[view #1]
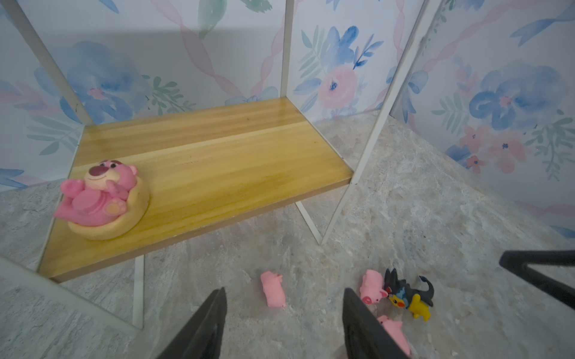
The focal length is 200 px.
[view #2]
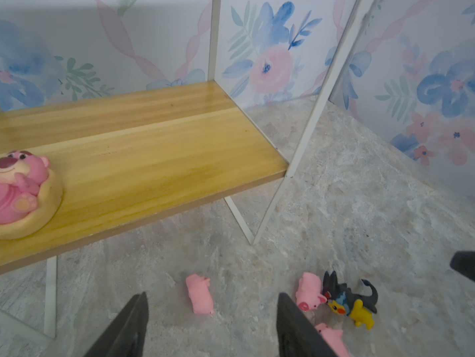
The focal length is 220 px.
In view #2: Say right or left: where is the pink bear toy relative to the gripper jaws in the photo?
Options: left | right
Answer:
right
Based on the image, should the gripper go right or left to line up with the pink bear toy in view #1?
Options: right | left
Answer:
right
